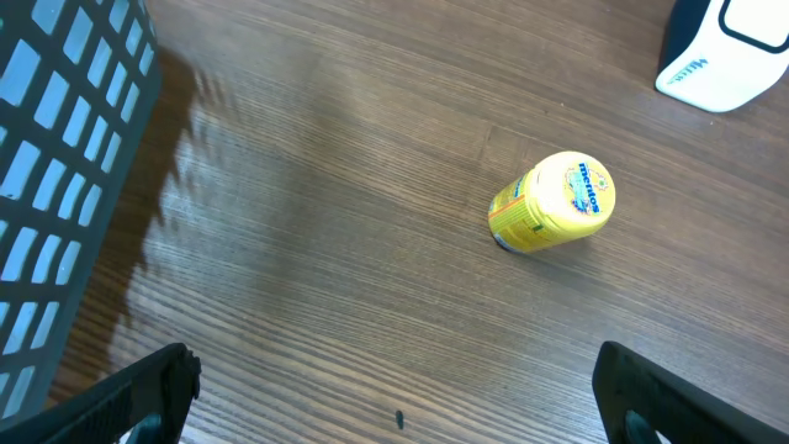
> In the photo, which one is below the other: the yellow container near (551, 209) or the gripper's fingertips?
The gripper's fingertips
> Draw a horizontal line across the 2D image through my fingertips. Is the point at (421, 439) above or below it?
Below
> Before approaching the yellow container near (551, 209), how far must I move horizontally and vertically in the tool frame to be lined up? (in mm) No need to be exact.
98 right and 29 down
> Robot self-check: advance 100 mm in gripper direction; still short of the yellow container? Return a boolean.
True
